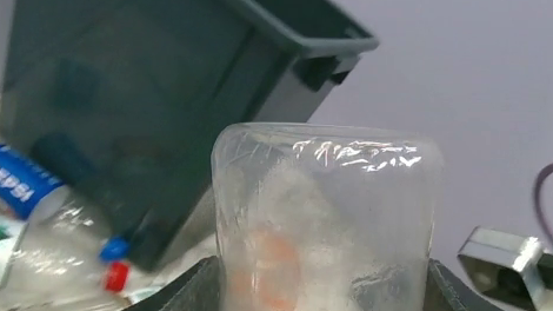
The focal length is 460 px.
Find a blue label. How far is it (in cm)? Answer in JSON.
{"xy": [1, 173], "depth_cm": 47.0}
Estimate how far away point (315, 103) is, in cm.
56.8
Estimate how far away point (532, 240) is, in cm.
23.6
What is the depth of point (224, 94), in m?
0.404
